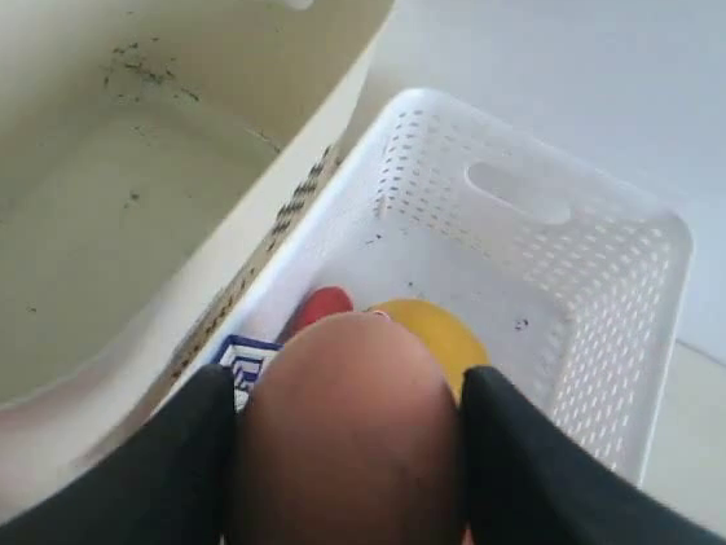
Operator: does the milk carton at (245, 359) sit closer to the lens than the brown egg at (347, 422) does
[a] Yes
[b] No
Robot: b
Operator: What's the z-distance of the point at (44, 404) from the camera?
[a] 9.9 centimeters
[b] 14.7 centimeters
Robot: b
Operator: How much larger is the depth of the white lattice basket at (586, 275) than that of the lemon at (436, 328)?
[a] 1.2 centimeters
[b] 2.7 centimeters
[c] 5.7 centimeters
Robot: c
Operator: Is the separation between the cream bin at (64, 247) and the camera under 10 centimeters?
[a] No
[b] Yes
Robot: a
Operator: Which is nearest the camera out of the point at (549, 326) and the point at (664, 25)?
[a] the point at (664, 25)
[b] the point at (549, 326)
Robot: a
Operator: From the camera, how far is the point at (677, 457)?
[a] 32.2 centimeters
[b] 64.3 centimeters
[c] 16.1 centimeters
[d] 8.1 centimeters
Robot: a
